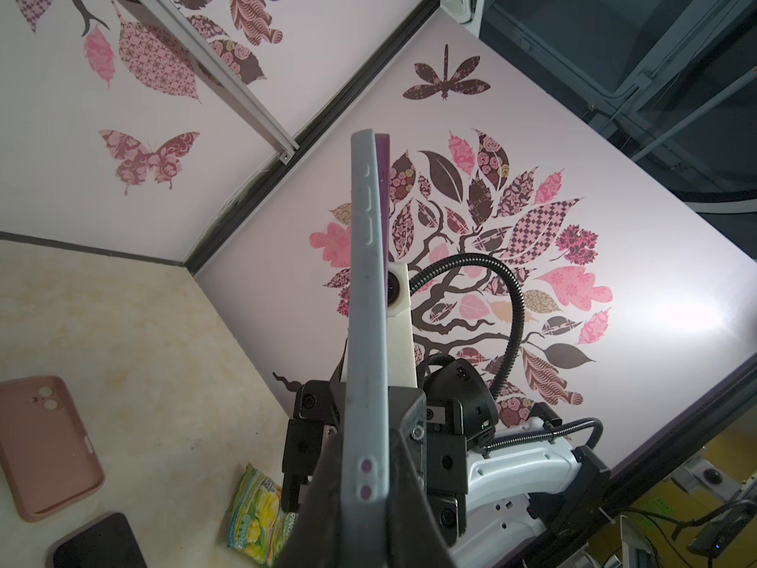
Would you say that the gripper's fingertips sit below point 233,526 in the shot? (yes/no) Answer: No
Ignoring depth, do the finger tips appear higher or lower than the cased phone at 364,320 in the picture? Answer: Lower
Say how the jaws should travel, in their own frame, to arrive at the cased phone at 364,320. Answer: 0.1 in to the right / 1.5 in up / 0.4 in forward
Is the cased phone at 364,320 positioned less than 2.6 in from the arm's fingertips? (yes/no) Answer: Yes
